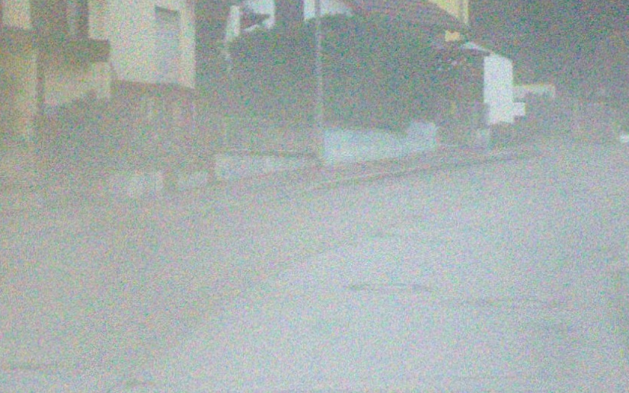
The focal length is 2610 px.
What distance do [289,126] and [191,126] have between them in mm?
3501

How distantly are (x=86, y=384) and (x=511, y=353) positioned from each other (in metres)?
3.50

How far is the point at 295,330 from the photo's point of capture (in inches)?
729

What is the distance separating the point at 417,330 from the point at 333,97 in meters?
33.2

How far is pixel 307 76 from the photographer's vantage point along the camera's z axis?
51399mm

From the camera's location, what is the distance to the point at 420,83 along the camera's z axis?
5712cm

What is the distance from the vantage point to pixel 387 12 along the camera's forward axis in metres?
66.0

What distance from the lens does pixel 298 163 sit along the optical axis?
48244 mm

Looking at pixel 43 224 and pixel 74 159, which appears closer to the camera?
pixel 43 224

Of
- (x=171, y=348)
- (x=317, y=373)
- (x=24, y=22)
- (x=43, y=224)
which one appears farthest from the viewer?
(x=24, y=22)

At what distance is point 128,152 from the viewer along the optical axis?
1586 inches

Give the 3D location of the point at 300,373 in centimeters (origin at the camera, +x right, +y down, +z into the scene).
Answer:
(-9, 106, 1575)

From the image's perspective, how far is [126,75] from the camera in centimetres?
4257

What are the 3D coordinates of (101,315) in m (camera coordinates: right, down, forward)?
(-1.62, 0.90, 19.87)

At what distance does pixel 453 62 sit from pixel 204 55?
424 inches

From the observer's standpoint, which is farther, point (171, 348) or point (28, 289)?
point (28, 289)

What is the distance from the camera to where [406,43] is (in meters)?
55.2

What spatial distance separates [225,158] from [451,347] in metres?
28.2

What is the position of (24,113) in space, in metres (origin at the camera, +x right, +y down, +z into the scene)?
(-3.86, -1.09, 34.79)

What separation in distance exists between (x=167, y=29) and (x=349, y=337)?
1261 inches

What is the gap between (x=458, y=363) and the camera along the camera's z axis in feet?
53.3

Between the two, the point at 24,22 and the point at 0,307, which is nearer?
the point at 0,307

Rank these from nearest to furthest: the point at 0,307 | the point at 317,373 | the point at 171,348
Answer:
the point at 317,373, the point at 171,348, the point at 0,307
